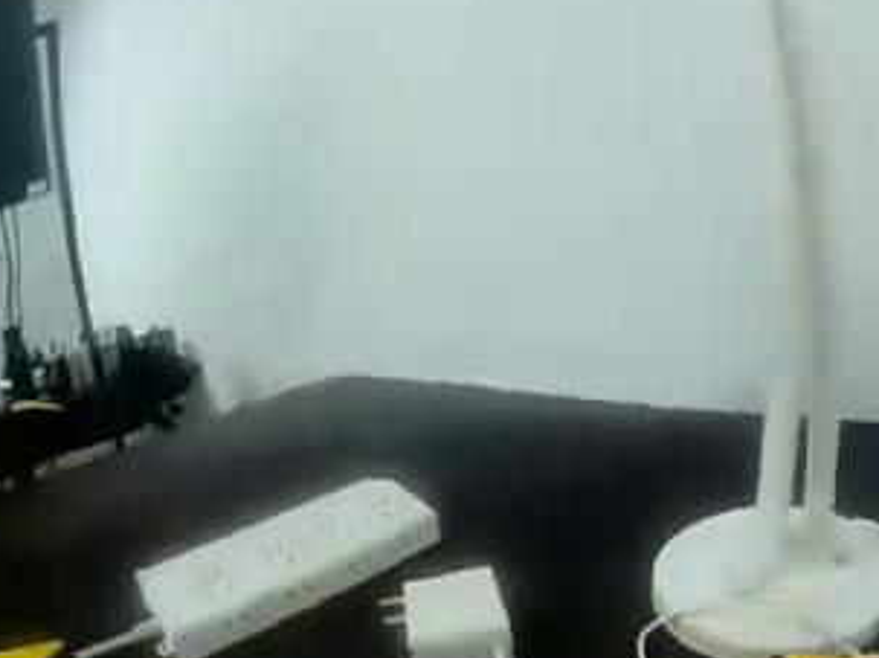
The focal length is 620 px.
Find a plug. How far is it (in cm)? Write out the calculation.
Position in the image: (451, 624)
Edge pixels: (403, 635), (506, 615)
Span in the image = sqrt((506 - 403)^2 + (635 - 615)^2) = 105 px
Physical span: about 5.2 cm
Depth = focal length * physical span / span in the image = 620 * 5.2 / 105 = 30.7 cm
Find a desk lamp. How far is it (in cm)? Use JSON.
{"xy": [793, 210], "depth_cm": 24.1}
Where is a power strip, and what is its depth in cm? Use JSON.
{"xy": [285, 563], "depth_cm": 37.2}
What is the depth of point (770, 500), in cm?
28.3
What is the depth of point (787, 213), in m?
0.243
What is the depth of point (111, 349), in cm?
141.3
